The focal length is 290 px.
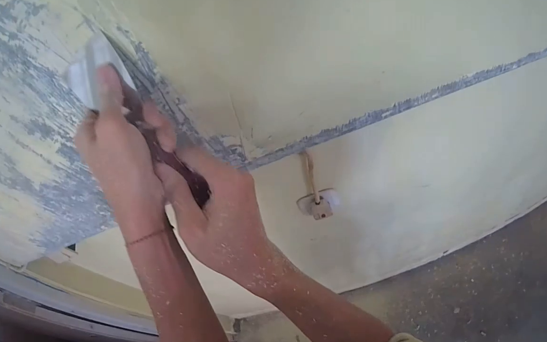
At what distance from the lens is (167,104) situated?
26.4cm

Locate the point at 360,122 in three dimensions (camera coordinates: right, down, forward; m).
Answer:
(0.103, -0.057, 0.329)

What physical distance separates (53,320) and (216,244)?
966mm

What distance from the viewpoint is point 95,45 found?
0.194 metres

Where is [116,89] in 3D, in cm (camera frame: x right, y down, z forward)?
(-12.1, -6.6, 19.9)

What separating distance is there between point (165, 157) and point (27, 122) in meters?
0.178

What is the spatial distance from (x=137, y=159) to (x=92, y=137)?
0.139 ft

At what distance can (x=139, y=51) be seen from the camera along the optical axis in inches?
8.42

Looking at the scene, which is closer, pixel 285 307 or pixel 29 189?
pixel 285 307

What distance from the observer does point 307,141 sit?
1.120 feet

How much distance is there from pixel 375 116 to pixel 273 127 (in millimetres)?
123

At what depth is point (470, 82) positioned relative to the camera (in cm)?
29.8

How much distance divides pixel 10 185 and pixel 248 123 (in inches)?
13.97

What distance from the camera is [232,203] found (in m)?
0.220

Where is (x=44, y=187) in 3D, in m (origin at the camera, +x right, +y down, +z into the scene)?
(-0.314, 0.019, 0.312)

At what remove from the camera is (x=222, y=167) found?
0.741 feet

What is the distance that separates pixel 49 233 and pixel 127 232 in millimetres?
365

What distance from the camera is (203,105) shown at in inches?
10.81

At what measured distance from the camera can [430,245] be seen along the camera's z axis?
1.105 meters
